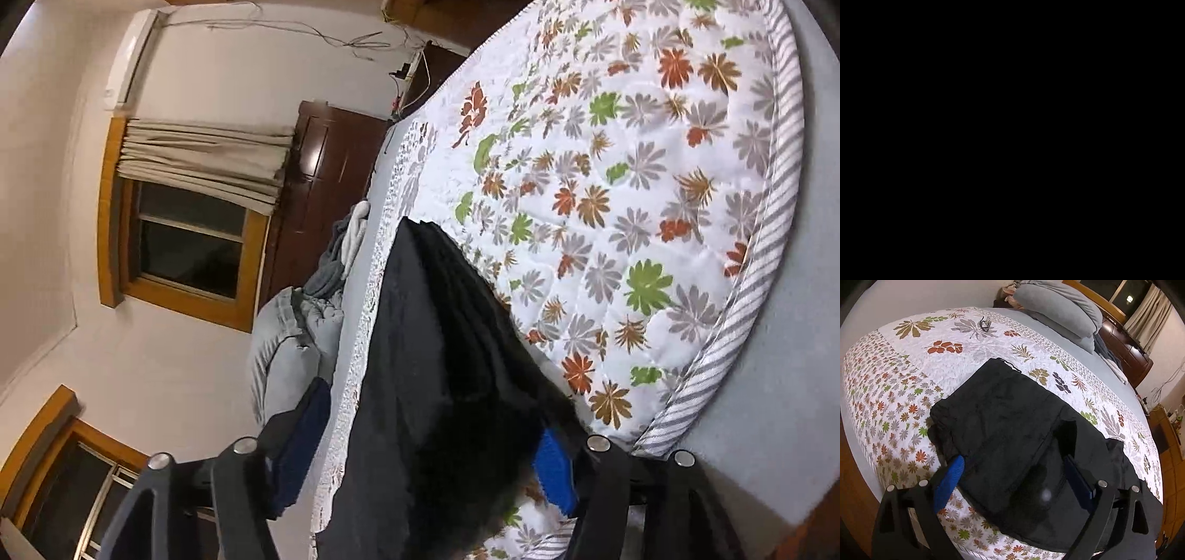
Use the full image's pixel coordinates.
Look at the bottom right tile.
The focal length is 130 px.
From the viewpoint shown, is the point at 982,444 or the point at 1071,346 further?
the point at 1071,346

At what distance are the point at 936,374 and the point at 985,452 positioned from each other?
0.509 ft

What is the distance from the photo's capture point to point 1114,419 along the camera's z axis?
0.436 meters

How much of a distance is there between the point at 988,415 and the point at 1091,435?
163mm

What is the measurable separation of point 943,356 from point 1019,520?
0.276 meters

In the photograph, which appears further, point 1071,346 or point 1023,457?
point 1071,346

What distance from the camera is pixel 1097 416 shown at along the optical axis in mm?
372

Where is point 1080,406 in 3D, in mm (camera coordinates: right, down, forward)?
(188, -43, 339)

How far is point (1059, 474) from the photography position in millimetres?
133

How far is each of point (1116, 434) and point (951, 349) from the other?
562mm

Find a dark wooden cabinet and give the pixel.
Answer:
(1124, 350)

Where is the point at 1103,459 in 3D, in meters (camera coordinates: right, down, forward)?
(0.152, 0.063, 0.179)

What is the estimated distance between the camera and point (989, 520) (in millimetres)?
111

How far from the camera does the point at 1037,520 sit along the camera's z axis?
0.101 meters

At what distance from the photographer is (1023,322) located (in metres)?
0.638

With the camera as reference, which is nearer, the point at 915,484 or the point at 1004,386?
the point at 915,484

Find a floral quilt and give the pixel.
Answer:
[905, 366]

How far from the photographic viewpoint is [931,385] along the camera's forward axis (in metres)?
0.166

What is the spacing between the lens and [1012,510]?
102 mm
